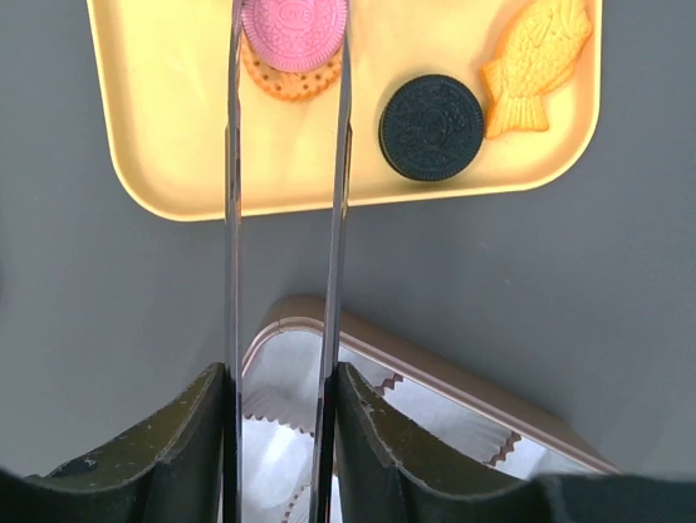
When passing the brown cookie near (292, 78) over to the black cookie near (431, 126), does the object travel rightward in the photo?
yes
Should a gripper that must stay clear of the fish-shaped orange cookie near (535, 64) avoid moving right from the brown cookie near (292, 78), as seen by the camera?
yes
